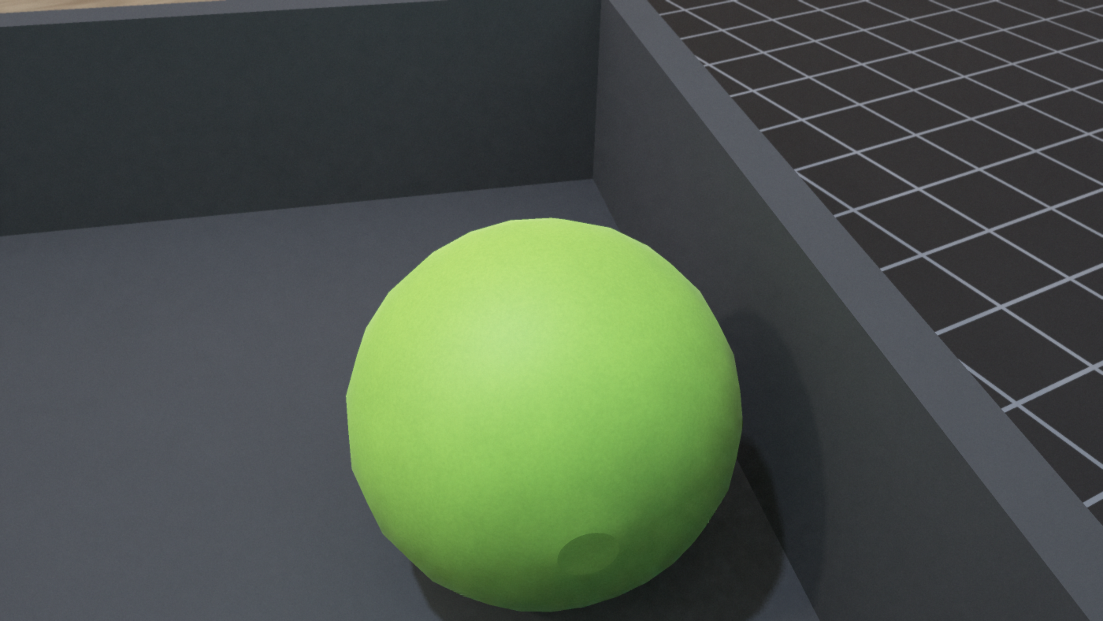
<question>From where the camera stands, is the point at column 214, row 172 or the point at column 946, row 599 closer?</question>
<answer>the point at column 946, row 599</answer>
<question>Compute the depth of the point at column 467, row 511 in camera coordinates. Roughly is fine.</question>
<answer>16 cm</answer>
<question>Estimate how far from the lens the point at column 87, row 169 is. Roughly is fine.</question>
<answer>31 cm</answer>
